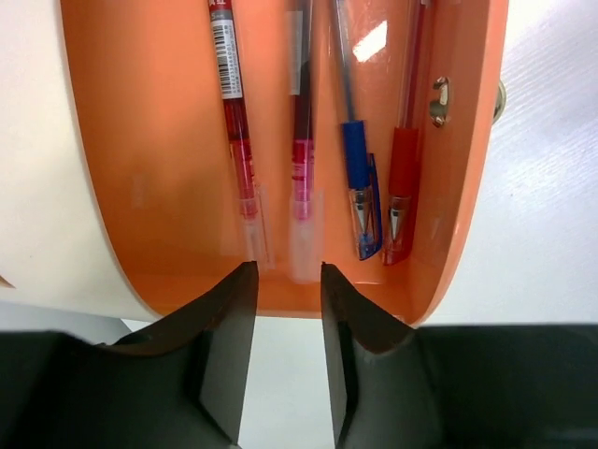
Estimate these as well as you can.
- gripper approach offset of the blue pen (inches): 1.5
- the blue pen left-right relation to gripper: right
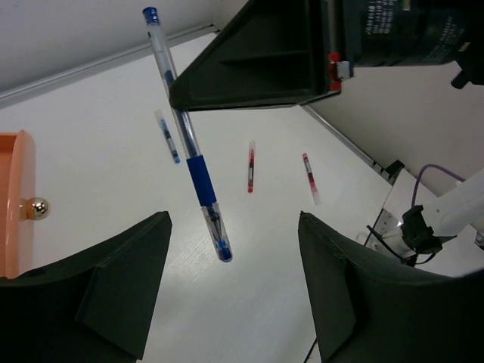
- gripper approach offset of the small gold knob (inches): 3.3
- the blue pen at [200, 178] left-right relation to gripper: left
